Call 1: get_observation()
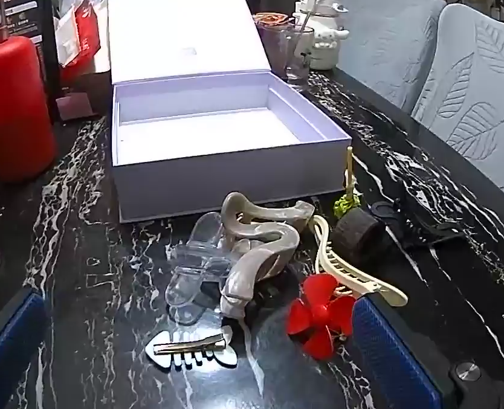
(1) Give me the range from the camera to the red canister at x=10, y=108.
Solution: Depth: 30.9 cm.
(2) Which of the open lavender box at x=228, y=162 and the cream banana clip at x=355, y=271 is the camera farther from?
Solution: That would be the open lavender box.
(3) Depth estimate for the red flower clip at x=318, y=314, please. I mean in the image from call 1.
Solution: The camera is 22.0 cm from the red flower clip at x=318, y=314.
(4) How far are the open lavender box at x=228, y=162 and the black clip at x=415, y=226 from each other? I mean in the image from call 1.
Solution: I get 17.5 cm.
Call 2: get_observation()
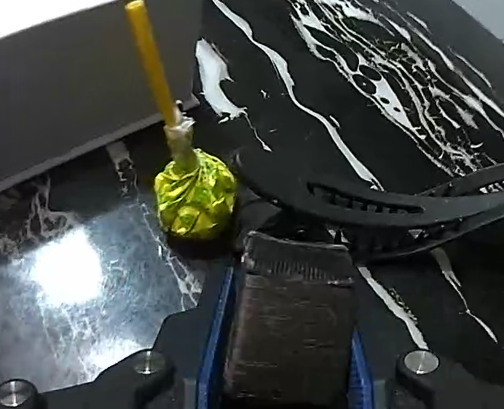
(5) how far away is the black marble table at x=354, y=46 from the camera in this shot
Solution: The camera is 21.7 cm from the black marble table at x=354, y=46.
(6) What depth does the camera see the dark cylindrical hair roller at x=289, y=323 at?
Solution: Estimated at 9.1 cm.
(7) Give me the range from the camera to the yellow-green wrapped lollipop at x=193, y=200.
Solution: Close to 12.4 cm.
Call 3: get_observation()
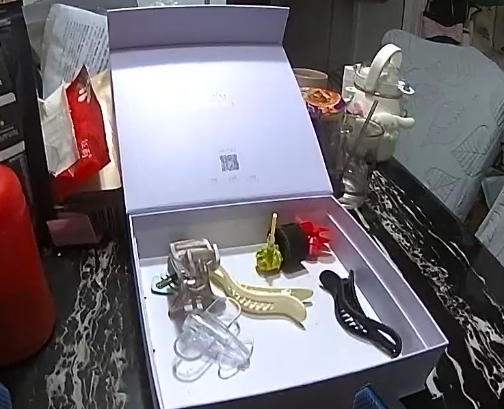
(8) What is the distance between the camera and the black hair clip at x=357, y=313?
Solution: The black hair clip at x=357, y=313 sits about 36.1 cm away.
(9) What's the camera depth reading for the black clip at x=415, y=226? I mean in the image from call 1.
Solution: Close to 30.7 cm.
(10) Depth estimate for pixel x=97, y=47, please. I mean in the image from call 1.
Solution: Around 43.7 cm.
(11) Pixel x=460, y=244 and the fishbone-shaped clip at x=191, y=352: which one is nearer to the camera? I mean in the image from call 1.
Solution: Closer: the fishbone-shaped clip at x=191, y=352
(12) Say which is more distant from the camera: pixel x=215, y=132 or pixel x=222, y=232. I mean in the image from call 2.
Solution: It would be pixel x=215, y=132.
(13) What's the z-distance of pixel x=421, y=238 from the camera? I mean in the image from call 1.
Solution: Around 31.4 cm.
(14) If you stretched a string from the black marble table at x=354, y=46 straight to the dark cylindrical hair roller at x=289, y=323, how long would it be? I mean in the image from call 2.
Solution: roughly 17.2 cm
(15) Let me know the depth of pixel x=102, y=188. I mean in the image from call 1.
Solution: Pixel x=102, y=188 sits about 35.6 cm away.
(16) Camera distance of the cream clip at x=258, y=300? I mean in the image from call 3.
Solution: I'd estimate 36.5 cm.
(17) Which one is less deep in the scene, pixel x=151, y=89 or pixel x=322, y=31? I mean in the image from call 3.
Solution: Pixel x=151, y=89 is closest.
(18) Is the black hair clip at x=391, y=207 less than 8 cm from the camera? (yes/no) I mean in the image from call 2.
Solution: no
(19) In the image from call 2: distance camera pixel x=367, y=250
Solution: The camera is 14.8 cm from pixel x=367, y=250.
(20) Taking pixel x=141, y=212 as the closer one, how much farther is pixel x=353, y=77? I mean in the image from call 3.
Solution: It's 30.1 cm deeper.
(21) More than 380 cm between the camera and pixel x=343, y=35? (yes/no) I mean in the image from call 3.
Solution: no
